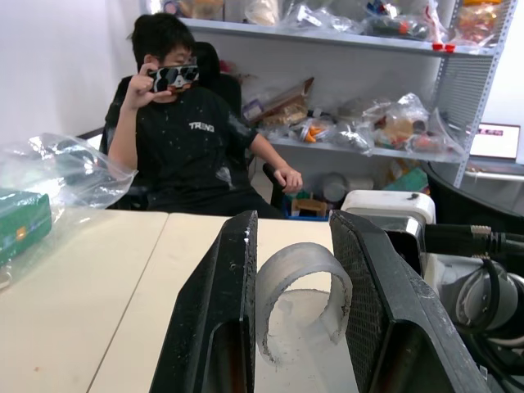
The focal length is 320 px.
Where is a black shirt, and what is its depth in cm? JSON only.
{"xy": [193, 142], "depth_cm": 100.5}
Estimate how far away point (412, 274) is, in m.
0.068
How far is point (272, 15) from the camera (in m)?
1.272
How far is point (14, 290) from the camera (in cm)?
38.3
